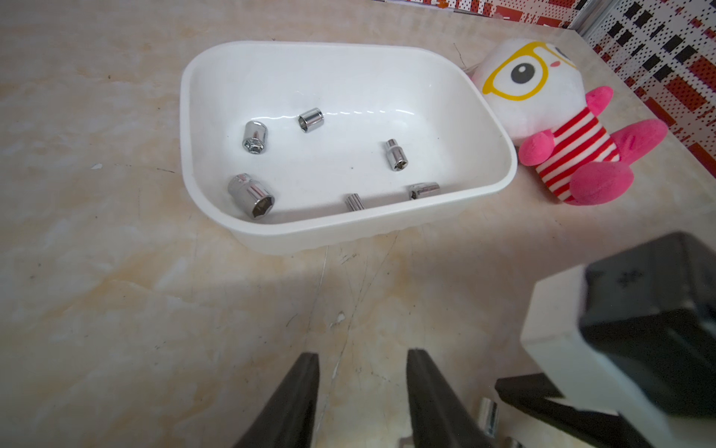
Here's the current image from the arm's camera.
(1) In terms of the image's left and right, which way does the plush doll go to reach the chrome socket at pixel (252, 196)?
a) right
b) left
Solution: b
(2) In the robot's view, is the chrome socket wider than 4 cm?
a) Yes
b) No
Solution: b
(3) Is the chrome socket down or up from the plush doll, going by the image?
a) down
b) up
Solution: a
